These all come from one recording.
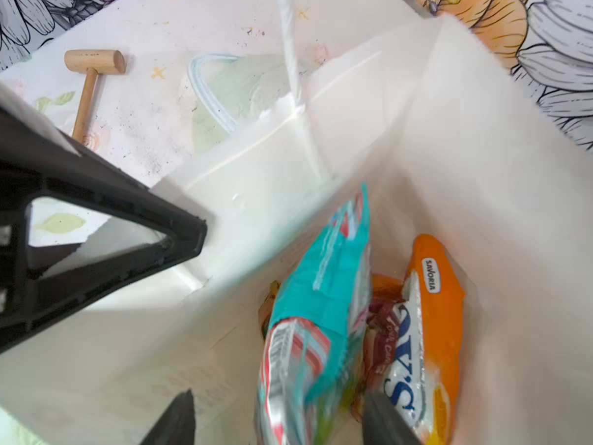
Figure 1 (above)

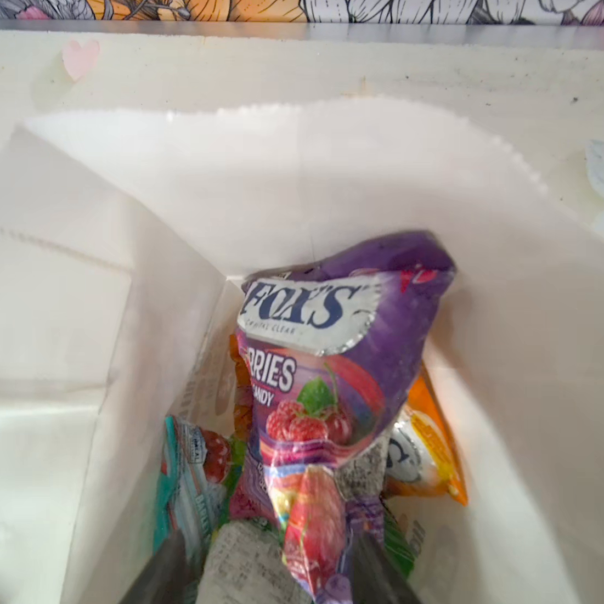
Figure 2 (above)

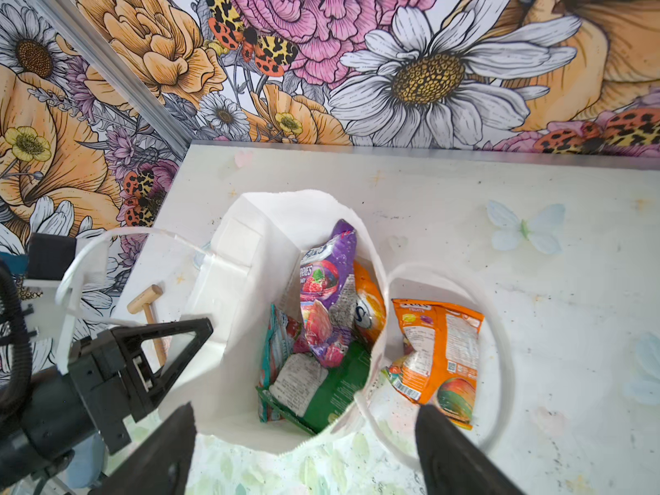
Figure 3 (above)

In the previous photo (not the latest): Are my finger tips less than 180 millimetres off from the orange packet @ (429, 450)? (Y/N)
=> Y.
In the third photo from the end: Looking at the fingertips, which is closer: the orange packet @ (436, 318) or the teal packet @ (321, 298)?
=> The teal packet.
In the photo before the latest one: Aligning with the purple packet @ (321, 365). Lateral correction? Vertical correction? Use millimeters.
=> Right: 19 millimetres, up: 27 millimetres.
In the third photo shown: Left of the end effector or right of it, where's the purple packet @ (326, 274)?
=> Right.
